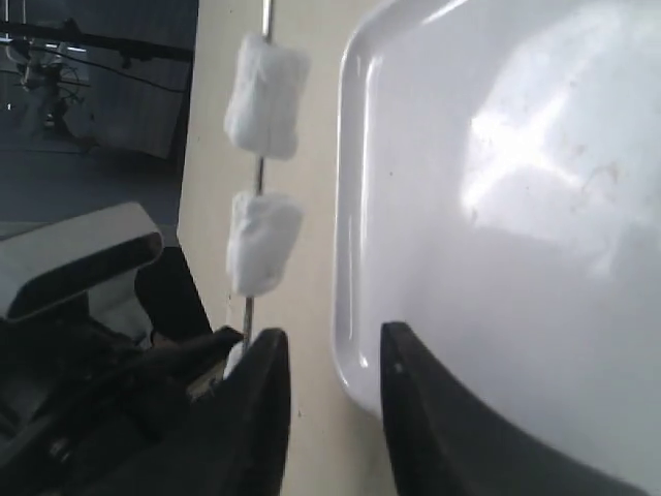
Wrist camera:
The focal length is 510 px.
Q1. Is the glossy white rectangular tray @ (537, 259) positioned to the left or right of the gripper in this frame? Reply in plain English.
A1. Relative to the gripper, the glossy white rectangular tray @ (537, 259) is on the right.

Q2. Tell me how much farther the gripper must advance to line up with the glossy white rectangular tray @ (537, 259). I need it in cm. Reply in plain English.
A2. Along the tool axis, the glossy white rectangular tray @ (537, 259) sits beyond the tool tip by 5.0 cm.

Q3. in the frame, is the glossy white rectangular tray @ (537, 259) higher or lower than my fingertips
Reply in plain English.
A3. In the frame, the glossy white rectangular tray @ (537, 259) appears higher than the fingertips.

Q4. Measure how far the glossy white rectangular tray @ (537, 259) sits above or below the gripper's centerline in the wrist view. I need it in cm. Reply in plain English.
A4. Relative to where the jaws point in the wrist view, the glossy white rectangular tray @ (537, 259) is 0.5 cm up.

